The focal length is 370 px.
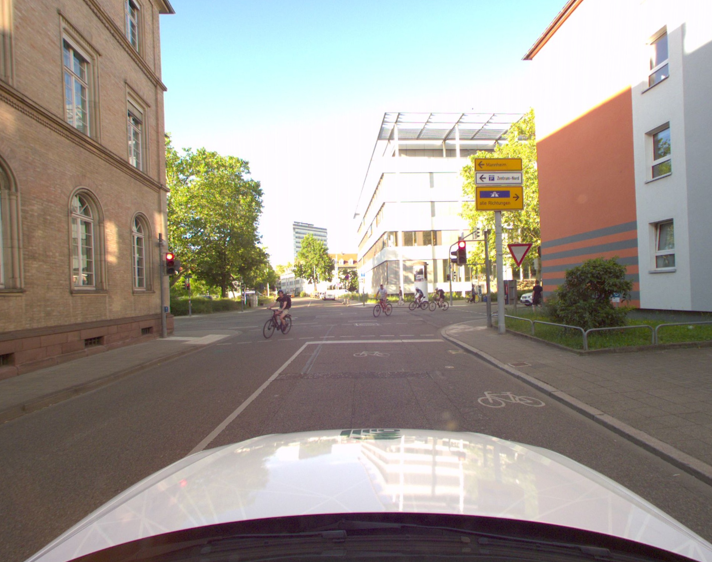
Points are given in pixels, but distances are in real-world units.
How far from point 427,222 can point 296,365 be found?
139 ft

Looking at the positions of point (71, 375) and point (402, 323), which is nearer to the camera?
point (71, 375)

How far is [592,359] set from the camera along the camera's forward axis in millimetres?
6932

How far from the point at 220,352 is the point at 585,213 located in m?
14.0

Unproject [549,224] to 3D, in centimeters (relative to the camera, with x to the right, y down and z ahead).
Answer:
(875, -249, 1631)

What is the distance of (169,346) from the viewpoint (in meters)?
11.8

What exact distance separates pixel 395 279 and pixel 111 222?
37842 mm

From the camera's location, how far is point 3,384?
7.05 metres

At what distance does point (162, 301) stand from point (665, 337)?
614 inches

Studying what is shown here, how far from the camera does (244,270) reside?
1814 inches

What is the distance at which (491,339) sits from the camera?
1031 centimetres

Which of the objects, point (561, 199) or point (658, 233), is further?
point (561, 199)

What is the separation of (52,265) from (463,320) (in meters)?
15.2

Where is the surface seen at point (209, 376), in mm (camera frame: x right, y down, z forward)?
(-2897, 1900, 7366)

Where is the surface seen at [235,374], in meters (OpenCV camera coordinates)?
(-2.41, 1.88, 7.39)

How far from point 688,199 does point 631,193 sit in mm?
2013

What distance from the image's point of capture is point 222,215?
111 ft

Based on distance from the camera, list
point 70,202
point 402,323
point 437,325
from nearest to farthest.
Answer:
point 70,202 → point 437,325 → point 402,323

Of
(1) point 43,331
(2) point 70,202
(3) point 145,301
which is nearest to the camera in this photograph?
(1) point 43,331

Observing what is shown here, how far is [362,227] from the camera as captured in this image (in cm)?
7939

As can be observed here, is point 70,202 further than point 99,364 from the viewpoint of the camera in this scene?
Yes

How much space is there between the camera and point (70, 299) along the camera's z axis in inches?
376

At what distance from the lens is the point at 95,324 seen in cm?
1044
